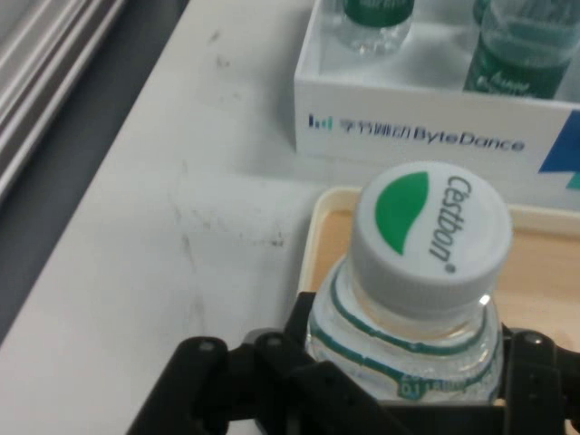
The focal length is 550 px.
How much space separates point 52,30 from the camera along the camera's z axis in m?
0.58

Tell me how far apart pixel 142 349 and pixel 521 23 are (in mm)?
308

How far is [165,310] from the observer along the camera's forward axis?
0.36 m

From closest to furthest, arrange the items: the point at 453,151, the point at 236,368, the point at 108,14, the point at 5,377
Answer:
the point at 236,368, the point at 5,377, the point at 453,151, the point at 108,14

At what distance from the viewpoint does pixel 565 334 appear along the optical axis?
34.4 cm

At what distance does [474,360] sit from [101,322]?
28.3 centimetres

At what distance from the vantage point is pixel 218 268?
382mm

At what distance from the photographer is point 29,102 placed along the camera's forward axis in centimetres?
54.7

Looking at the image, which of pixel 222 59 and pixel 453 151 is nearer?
pixel 453 151

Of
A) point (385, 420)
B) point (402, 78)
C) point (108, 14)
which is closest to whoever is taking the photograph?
point (385, 420)

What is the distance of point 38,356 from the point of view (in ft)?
1.15

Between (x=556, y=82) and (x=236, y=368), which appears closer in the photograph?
(x=236, y=368)

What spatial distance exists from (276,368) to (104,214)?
1.064 feet

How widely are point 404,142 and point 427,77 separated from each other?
108 mm

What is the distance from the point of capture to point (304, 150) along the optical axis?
437 millimetres

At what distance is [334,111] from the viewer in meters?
0.39

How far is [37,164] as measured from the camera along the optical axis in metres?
0.63

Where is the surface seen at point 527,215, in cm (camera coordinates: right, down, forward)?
(16.3, -0.1, 38.0)

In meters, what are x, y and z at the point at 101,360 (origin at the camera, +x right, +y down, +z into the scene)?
(-0.119, 0.090, 0.347)

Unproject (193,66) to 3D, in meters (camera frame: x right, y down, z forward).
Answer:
(-0.089, -0.138, 0.505)

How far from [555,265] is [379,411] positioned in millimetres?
320

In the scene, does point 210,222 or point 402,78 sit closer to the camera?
point 210,222

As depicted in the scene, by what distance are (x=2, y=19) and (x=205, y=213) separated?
0.34 m
